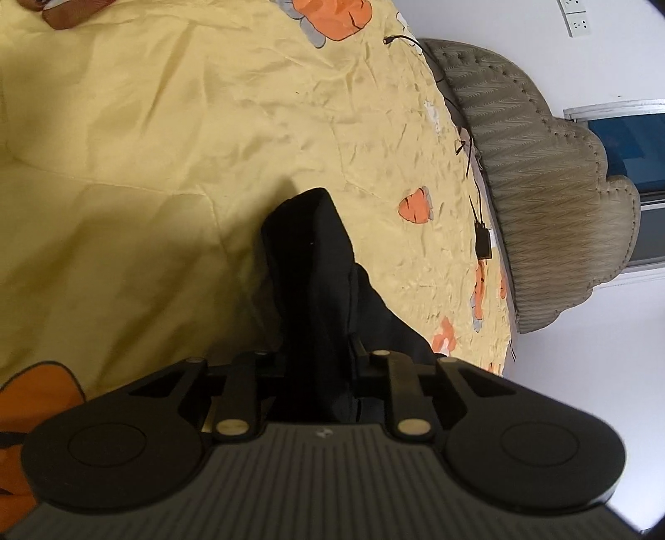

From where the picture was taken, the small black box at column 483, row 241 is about 64 cm away.
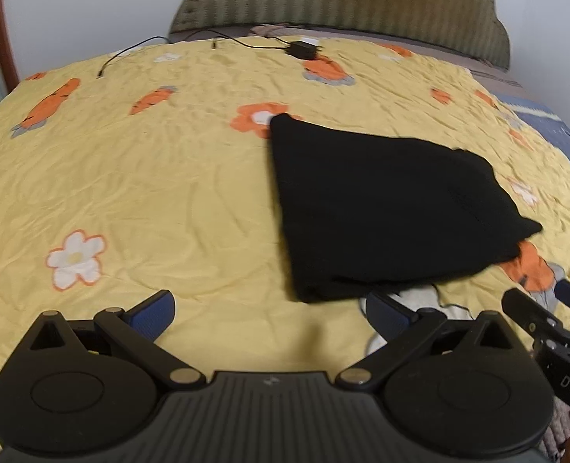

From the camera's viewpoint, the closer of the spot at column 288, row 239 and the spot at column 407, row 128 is the spot at column 288, row 239.
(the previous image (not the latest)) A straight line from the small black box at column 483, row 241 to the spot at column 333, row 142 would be 55 cm long.
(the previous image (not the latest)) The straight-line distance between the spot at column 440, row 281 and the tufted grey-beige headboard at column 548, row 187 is 102 cm.
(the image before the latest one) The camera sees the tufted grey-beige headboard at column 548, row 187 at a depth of 99 cm.
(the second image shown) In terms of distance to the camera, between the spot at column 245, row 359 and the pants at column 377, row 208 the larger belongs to the pants at column 377, row 208.
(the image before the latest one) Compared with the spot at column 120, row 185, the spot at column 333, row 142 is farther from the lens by 13 cm.
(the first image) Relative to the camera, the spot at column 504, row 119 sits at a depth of 86 cm.
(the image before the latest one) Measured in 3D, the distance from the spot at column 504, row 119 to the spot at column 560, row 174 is 35 cm.
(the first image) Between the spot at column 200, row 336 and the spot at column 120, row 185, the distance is 8 cm.
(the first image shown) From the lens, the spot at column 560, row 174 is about 92 cm away.
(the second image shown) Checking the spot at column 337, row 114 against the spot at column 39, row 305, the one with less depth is the spot at column 39, row 305.
